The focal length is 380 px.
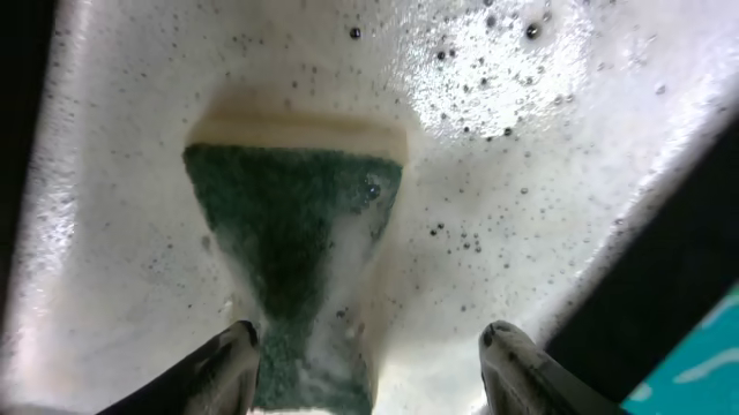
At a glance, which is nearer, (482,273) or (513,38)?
(513,38)

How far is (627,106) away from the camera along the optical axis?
106 millimetres

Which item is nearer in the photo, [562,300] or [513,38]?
[513,38]

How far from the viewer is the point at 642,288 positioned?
0.367 ft

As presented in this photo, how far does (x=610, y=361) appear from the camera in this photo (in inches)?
4.46

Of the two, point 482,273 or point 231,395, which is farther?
point 482,273

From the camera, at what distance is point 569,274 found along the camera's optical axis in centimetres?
12.6

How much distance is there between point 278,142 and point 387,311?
0.224 ft

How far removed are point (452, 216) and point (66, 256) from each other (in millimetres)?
124

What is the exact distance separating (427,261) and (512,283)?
30 mm

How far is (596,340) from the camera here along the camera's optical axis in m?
0.119

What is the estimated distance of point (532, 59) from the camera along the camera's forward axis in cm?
10.1

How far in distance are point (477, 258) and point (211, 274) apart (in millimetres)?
88

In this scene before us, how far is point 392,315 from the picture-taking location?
0.430ft

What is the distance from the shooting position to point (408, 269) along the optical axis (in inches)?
4.89

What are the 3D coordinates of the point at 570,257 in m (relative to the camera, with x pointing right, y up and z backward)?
(0.066, -0.016, -0.123)

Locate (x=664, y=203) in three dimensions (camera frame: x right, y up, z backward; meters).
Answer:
(0.090, 0.002, -0.114)

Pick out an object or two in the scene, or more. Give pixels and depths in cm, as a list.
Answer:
- sponge (293, 231): 10.0 cm
